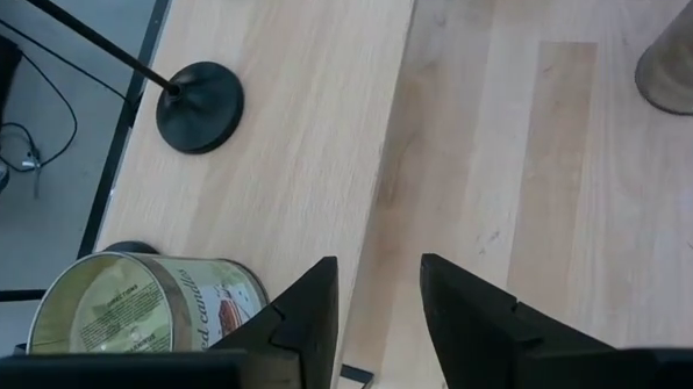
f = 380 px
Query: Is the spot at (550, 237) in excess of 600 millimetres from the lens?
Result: no
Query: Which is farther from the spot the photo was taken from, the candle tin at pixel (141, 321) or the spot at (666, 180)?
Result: the spot at (666, 180)
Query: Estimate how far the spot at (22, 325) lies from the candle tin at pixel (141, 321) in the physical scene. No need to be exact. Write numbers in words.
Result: one thousand nine hundred fourteen millimetres
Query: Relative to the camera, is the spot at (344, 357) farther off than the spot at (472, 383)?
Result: yes
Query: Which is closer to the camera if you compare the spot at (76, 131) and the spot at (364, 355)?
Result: the spot at (364, 355)
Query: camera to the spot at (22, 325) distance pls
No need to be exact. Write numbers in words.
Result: one thousand five hundred twenty-eight millimetres
